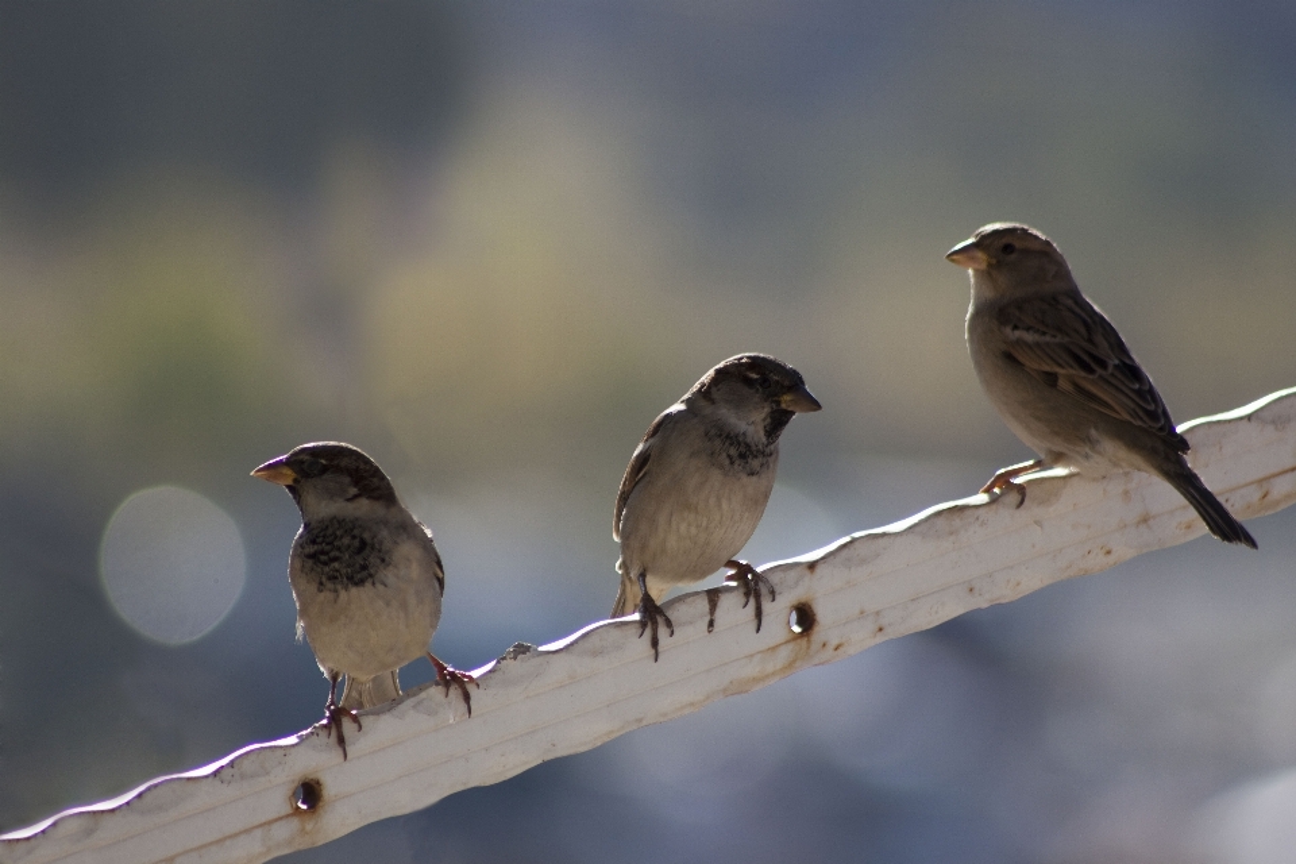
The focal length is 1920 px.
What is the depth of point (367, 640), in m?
0.53
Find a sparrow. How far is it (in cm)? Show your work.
Location: (1067, 374)
Edges: (964, 242), (1253, 547)
Size in the image = √((1253 - 964)² + (547 - 242)²) = 420 px
Real size ≈ 13.5 cm
Distance from the camera = focal length · real size / size in the image = 1920 · 13.5 / 420 = 61.7 cm
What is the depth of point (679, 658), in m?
0.44
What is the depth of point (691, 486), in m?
0.56
